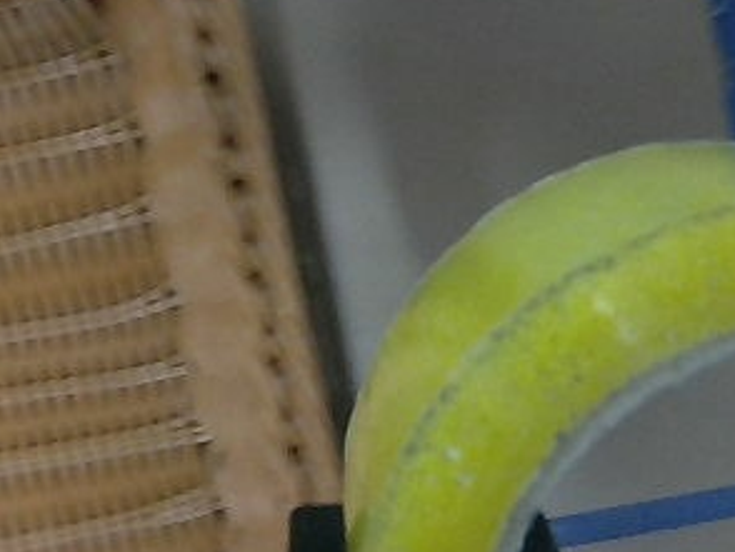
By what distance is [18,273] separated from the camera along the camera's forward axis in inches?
12.88

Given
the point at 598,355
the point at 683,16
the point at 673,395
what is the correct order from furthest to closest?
the point at 673,395 → the point at 683,16 → the point at 598,355

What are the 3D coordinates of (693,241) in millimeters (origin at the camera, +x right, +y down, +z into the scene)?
(35, -4, 125)

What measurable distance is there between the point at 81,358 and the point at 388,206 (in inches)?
3.89

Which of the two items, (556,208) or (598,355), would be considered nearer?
(598,355)

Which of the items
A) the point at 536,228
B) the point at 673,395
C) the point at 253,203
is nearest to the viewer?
the point at 536,228

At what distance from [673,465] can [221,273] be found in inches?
6.17

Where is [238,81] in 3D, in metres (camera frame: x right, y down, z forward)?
(-0.030, -0.045, 0.264)

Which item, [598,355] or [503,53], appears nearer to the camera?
[598,355]

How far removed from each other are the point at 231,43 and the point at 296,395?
87mm

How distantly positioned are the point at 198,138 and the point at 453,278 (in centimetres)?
13.0

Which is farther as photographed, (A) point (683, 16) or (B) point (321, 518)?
(A) point (683, 16)

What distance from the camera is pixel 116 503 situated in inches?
13.45

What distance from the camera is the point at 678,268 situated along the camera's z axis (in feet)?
0.408

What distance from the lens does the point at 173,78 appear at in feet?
0.913

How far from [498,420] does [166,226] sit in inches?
8.07

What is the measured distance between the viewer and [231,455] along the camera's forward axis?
0.325 metres

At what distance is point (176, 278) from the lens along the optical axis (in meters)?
0.322

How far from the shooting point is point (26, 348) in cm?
33.1

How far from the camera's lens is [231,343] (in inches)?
11.69

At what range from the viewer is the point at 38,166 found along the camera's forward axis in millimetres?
321

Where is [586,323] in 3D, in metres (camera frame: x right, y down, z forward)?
(0.023, 0.005, 0.124)

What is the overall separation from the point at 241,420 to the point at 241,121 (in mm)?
85
